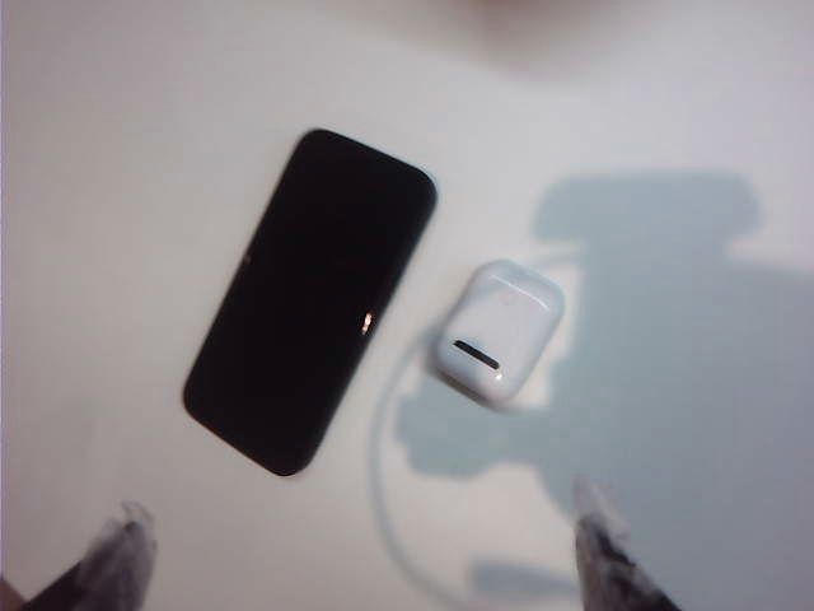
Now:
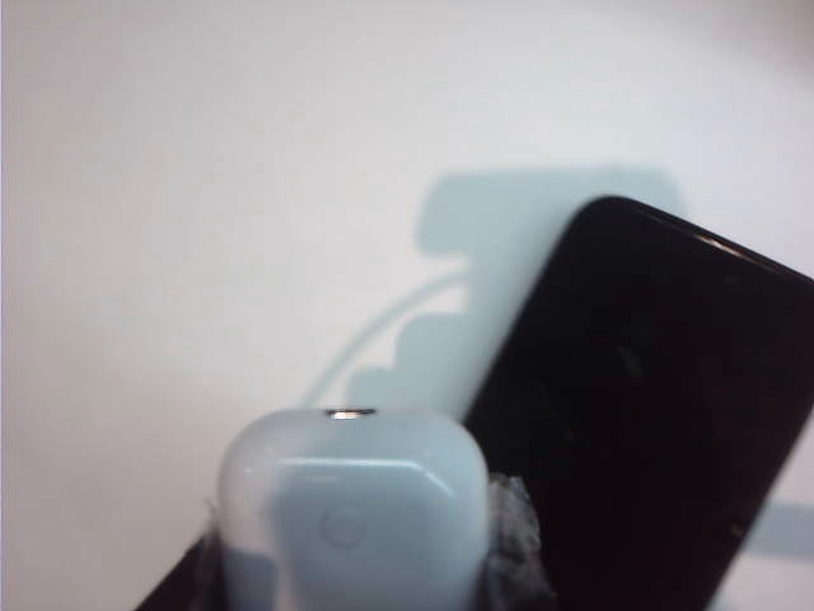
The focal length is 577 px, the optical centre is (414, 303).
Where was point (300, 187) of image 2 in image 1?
[174, 143]
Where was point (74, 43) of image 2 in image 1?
[41, 60]
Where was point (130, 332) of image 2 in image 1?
[77, 244]
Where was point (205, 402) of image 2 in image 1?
[121, 284]
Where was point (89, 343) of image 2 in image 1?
[53, 253]
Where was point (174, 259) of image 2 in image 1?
[102, 195]
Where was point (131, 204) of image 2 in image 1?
[76, 162]
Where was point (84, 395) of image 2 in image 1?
[50, 287]
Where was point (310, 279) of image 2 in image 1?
[180, 201]
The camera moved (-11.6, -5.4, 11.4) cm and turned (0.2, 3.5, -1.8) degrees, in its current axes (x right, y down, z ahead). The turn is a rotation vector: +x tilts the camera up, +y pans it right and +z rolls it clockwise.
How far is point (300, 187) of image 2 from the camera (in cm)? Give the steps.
In image 1: (174, 143)
Lens distortion: small
Without the rotation = (174, 143) rotated by (-0.2, -3.5, 1.8) degrees = (137, 133)
Shift in x = 137 - 300 = -163 px
Pixels from centre = 137 - 414 = -277 px
Depth = (focal length * move right - pixels from centre * move ahead) / shift = (577 * (-11.6) - (-277) * 11.4) / (-163) = (-6693.2 - (-3157.8)) / (-163) = -3535.4 / (-163) = 21.7 cm
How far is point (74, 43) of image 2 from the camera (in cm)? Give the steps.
In image 1: (41, 60)
Lens distortion: small
Without the rotation = (41, 60) rotated by (-0.2, -3.5, 1.8) degrees = (-2, 39)
Shift in x = -2 - 74 = -76 px
Pixels from centre = -2 - 414 = -416 px
Depth = (focal length * move right - pixels from centre * move ahead) / shift = (577 * (-11.6) - (-416) * 11.4) / (-76) = (-6693.2 - (-4742.4)) / (-76) = -1950.8 / (-76) = 25.7 cm
